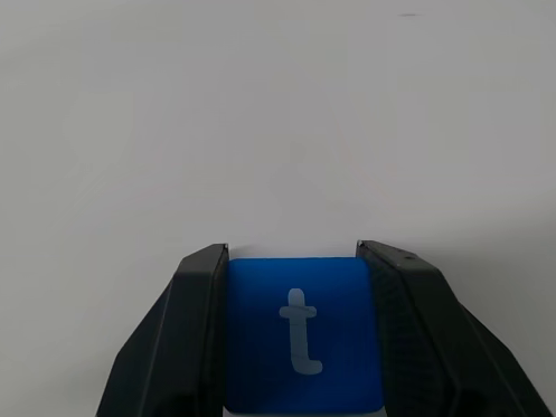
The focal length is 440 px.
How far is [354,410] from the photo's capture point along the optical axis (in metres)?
0.083

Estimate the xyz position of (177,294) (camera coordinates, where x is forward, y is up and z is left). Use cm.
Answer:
(7.0, -1.4, 1.6)

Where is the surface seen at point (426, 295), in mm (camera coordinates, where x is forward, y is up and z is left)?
(71, -14, -23)

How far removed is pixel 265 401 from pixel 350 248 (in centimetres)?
4.3

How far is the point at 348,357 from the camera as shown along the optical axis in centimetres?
8.6

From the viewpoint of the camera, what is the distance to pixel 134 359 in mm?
62

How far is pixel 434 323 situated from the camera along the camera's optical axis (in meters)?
0.067

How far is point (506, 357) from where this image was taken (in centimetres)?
6.5

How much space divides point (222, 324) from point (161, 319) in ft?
0.050

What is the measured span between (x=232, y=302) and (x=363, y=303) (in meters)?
0.026

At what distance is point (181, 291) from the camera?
0.234 feet

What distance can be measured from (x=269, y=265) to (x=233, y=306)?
0.038 ft

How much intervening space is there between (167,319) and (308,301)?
0.033 m

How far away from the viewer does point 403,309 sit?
2.86 inches

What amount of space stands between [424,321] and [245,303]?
0.119 feet

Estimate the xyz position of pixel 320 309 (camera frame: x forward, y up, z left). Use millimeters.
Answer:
(89, -20, -8)

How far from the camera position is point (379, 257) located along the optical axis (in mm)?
87

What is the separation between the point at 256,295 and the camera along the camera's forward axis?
0.090 meters
